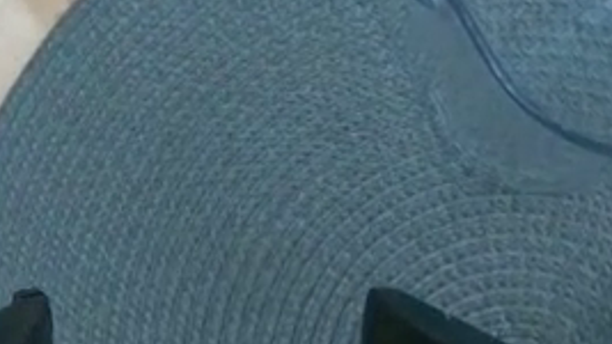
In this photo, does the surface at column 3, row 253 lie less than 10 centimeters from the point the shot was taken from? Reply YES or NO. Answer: NO
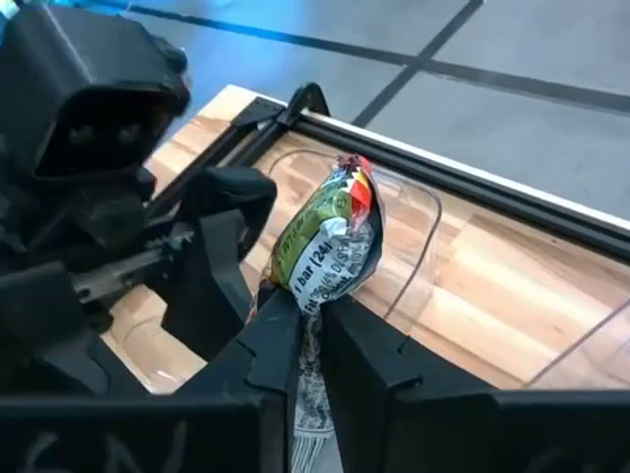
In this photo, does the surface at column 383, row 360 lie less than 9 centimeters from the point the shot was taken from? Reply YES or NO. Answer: YES
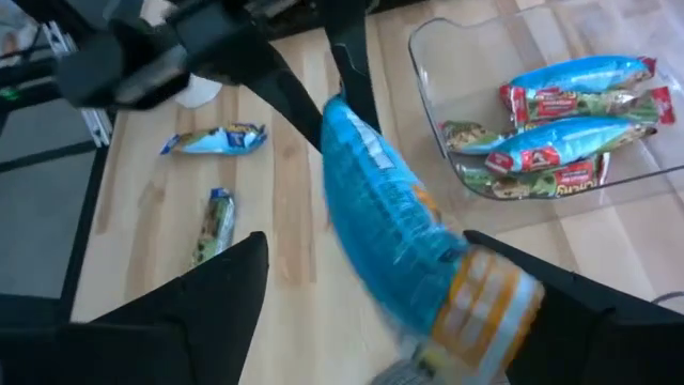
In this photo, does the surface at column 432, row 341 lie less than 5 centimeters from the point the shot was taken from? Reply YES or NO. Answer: NO
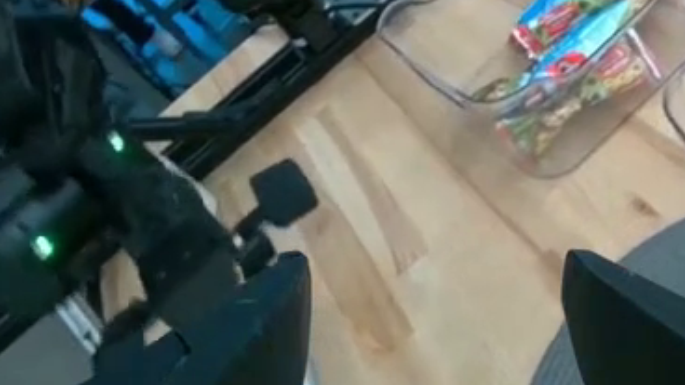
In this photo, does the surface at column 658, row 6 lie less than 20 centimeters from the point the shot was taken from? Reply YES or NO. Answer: NO
